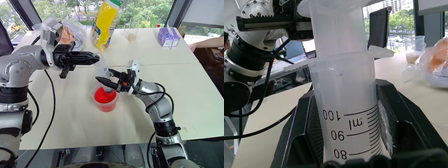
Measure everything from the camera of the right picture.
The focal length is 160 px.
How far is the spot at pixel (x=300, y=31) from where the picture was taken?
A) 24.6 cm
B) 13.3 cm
B) 13.3 cm
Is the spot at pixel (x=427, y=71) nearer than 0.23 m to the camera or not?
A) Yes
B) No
B) No
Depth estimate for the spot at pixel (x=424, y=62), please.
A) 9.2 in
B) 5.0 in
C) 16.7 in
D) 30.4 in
C) 16.7 in
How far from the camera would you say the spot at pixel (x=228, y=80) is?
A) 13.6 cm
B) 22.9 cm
B) 22.9 cm
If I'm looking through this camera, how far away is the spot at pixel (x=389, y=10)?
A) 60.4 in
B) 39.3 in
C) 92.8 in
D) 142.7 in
B) 39.3 in
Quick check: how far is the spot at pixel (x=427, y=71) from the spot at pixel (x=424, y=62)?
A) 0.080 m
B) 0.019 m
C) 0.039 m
C) 0.039 m
